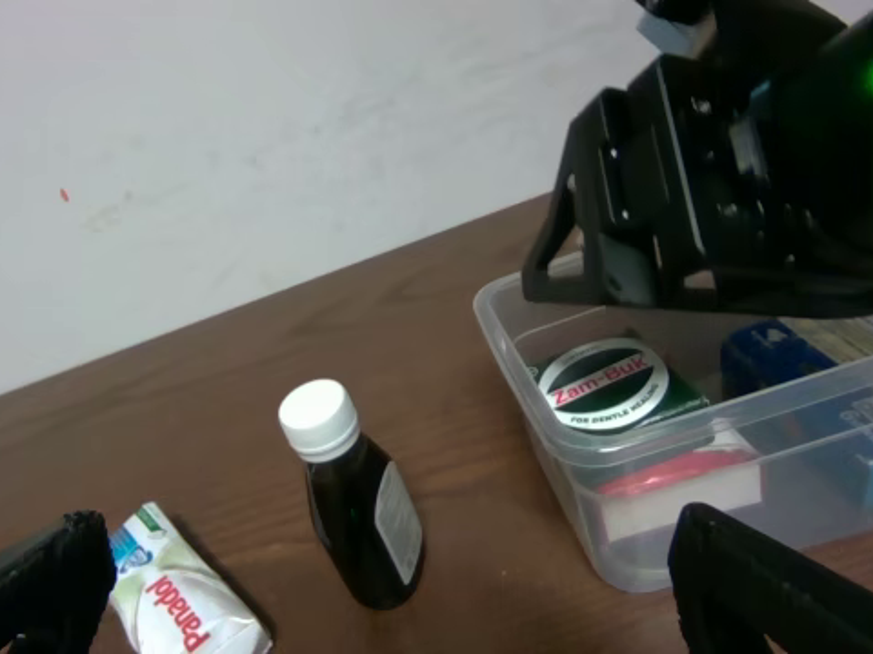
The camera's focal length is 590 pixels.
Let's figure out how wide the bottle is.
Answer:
1.7 inches.
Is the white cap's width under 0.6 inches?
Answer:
No.
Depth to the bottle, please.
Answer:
10.0 inches.
